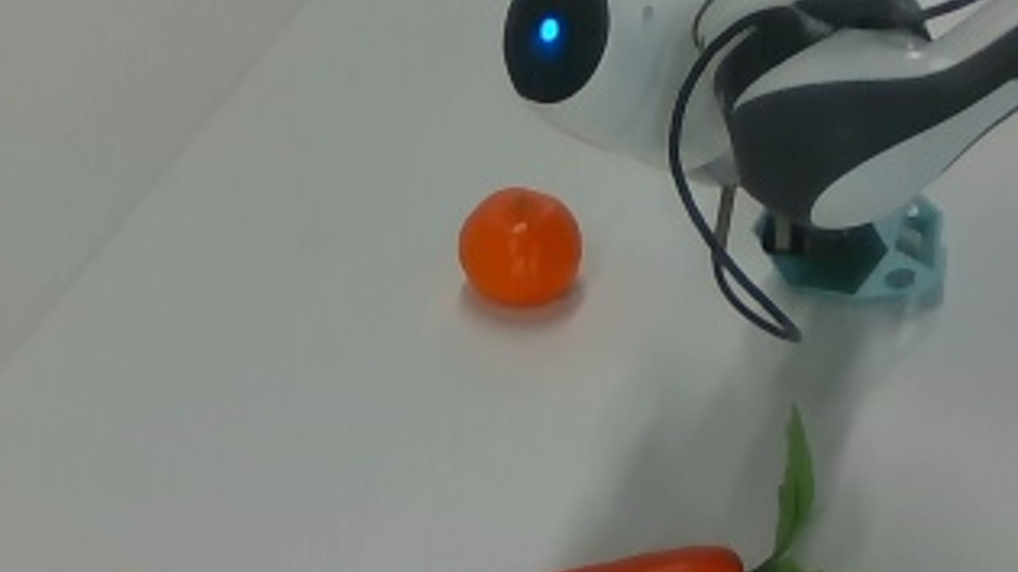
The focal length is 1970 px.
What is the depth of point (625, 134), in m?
0.949
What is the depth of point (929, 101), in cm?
85.0
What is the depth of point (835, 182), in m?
0.867
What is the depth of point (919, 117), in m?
0.852
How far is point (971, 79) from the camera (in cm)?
84.8
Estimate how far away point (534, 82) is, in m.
0.925
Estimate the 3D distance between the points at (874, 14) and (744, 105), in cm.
6.9
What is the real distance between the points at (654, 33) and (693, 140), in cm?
9.1
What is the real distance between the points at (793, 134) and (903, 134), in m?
0.047
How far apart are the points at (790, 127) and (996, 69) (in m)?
0.090
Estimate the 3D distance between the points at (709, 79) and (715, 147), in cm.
5.2
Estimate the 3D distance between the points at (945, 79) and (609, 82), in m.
0.150
